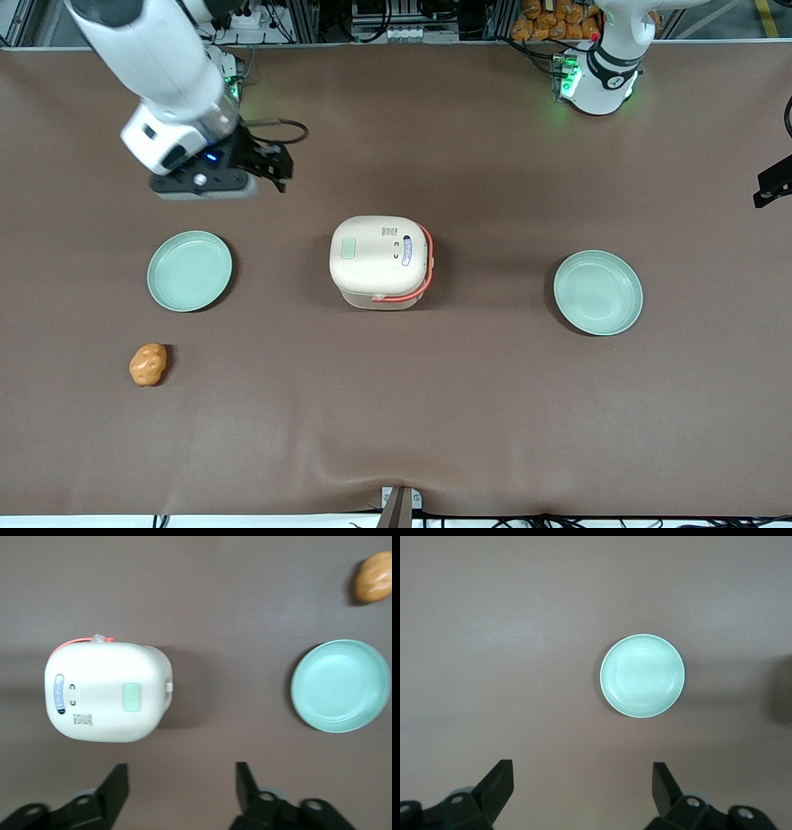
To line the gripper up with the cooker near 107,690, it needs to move 130 mm to the left.
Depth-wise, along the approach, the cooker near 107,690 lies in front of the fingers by 206 mm.
